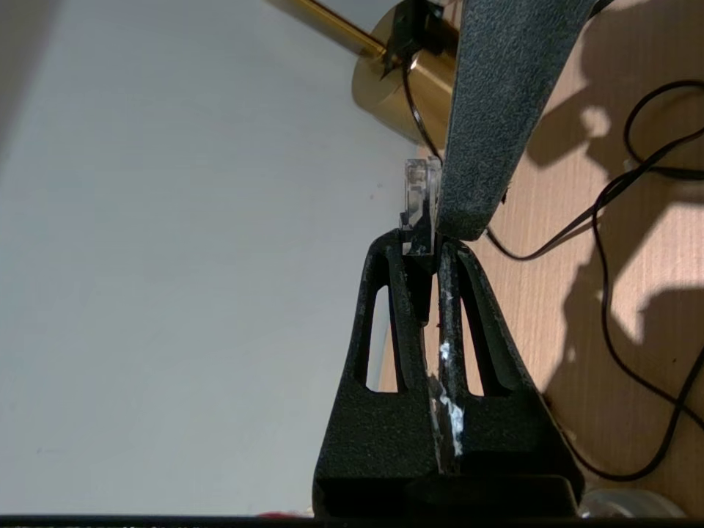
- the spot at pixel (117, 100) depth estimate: 430 millimetres
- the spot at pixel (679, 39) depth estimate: 368 millimetres
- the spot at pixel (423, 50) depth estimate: 474 millimetres
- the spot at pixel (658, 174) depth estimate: 350 millimetres
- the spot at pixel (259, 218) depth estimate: 497 millimetres
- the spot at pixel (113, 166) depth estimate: 422 millimetres
